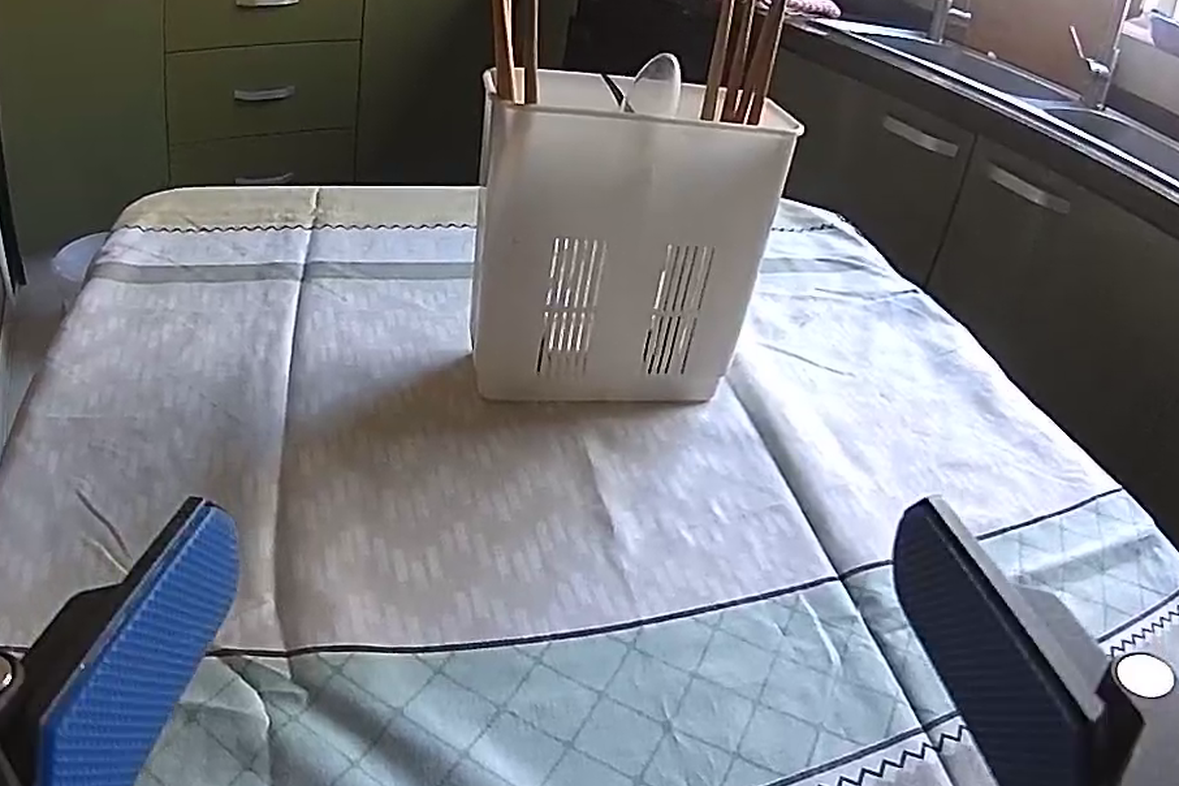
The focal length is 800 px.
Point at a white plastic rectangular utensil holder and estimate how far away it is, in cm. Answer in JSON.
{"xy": [623, 229], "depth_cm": 36.4}
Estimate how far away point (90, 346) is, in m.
0.390
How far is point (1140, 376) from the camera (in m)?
0.778
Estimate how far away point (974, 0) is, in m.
1.383
